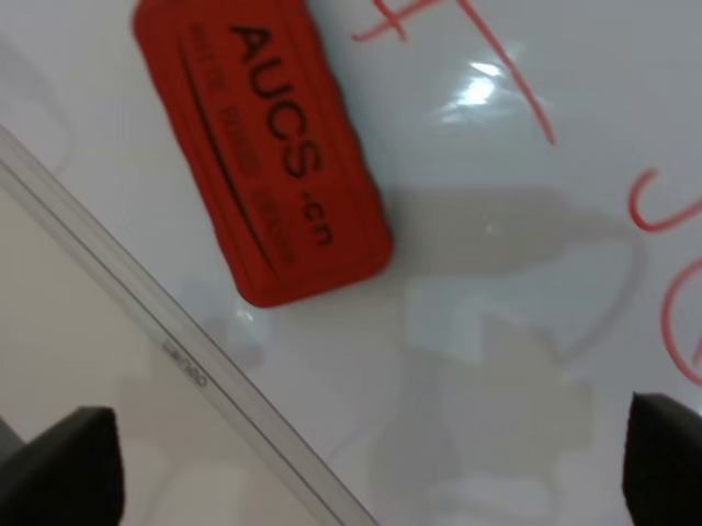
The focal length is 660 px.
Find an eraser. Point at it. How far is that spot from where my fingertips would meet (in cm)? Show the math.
Where the fingertips would meet: pixel (375, 436), depth: about 12.0 cm
Eraser: pixel (264, 148), depth: about 22.3 cm
Forward = object depth - fingertip depth = 22.3 - 12.0 = 10.3 cm
Right of the fingertips: about -3.3 cm
Down from the fingertips: about -7.1 cm
Straight-line distance = sqrt(forward^2 + right^2 + down^2) = sqrt(10.3^2 + (-3.3)^2 + (-7.1)^2) = 12.9 cm
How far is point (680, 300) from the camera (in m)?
0.238
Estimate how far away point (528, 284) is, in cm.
24.2
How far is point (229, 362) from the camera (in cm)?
26.1
